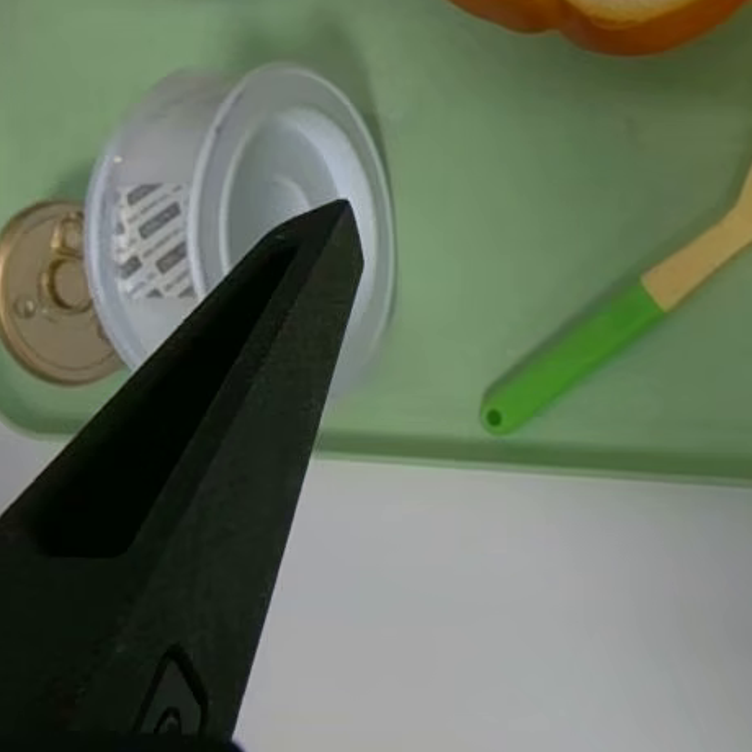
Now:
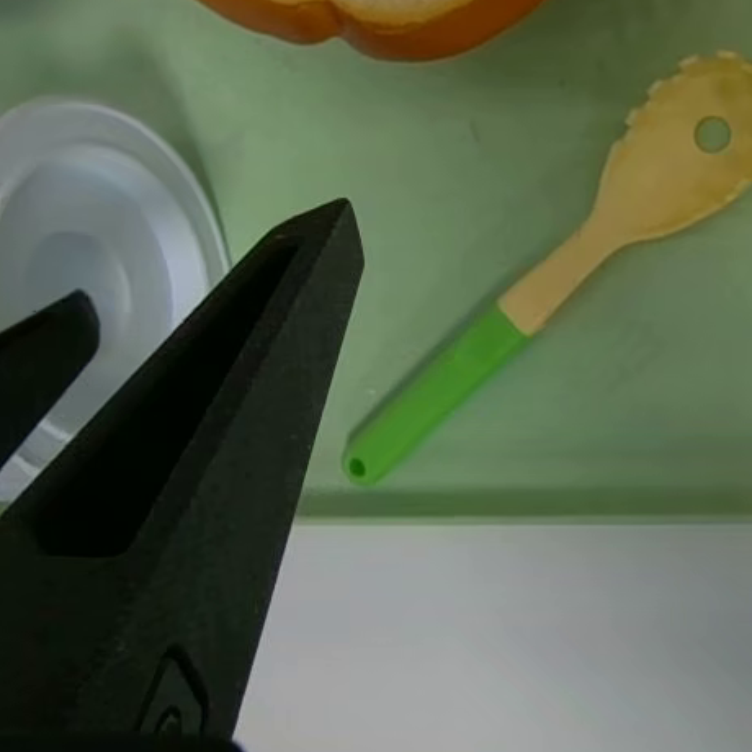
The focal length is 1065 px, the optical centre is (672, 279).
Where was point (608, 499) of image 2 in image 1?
[719, 464]
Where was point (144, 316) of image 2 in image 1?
hidden
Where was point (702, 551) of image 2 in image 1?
out of view
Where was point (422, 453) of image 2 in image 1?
[552, 410]
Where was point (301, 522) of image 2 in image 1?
[434, 464]
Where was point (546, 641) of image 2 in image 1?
[647, 591]
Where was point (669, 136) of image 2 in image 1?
out of view
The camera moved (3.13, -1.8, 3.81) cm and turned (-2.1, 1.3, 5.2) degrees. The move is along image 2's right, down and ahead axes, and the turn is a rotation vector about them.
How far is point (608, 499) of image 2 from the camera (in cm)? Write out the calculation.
Match in image 1: (719, 464)
Lens distortion: small
Without the rotation = (719, 464) rotated by (2.1, -1.3, -5.2) degrees = (709, 420)
Disparity in x = 709 - 608 = 101 px
Pixels from centre = 709 - 672 = 37 px
Depth = (focal length * move right - pixels from centre * move ahead) / disparity = (1065 * 3.13 - 37 * 3.81) / 101 = (3333.45 - 140.97) / 101 = 3192.48 / 101 = 31.6 cm
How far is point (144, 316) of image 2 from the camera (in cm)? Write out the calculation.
Match in image 1: hidden, so can't triangulate
Depth by eye: about 30.7 cm
